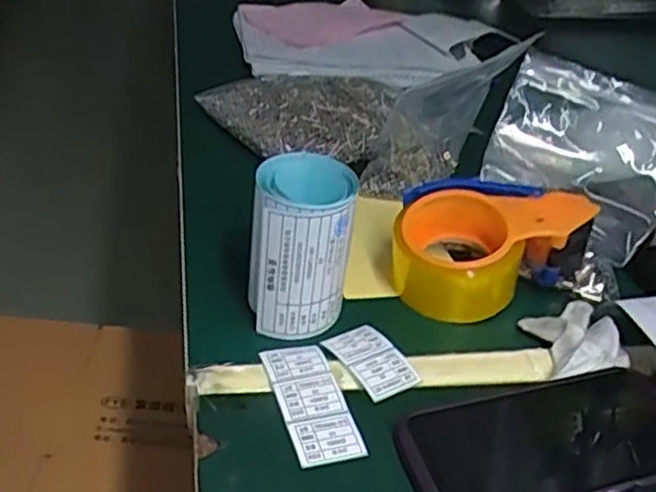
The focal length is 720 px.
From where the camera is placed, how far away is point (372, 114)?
0.752m

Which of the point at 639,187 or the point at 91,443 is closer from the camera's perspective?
the point at 639,187

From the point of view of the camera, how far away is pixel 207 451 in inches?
16.00

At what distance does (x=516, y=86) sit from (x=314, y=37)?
1.388 ft

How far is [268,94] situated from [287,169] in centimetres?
27.2

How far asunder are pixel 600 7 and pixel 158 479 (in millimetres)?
1030

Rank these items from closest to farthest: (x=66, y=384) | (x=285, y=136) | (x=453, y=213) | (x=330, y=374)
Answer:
1. (x=330, y=374)
2. (x=453, y=213)
3. (x=285, y=136)
4. (x=66, y=384)

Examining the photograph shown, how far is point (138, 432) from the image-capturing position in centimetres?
73.2

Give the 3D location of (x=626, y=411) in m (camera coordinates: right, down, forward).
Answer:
(0.288, 0.160, 0.707)

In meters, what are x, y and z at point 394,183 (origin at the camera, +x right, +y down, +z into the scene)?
(0.061, -0.058, 0.668)

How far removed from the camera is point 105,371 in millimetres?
776

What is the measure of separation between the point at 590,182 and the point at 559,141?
44 mm

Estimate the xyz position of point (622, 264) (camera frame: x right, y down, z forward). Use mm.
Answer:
(232, 15, 578)

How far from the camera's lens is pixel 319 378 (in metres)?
0.458

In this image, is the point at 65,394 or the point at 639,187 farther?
the point at 65,394

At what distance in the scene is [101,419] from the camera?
0.739 meters

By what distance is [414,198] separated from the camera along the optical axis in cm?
55.5

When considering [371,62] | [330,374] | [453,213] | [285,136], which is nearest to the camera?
[330,374]

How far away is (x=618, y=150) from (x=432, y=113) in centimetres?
16.7

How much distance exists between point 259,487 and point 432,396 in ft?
0.422

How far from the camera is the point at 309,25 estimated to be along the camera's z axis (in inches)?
39.04

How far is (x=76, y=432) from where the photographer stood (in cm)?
72.0
